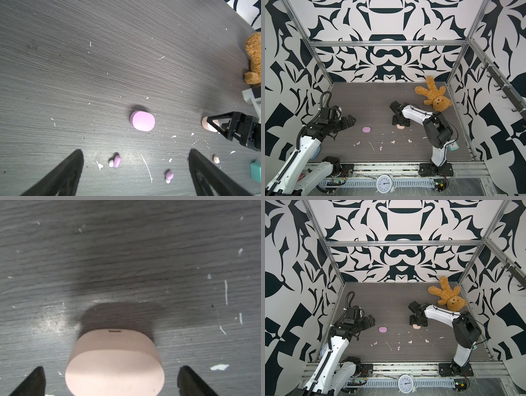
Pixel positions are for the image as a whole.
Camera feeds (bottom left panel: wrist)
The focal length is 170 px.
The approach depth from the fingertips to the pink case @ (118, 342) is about 1.2 cm.
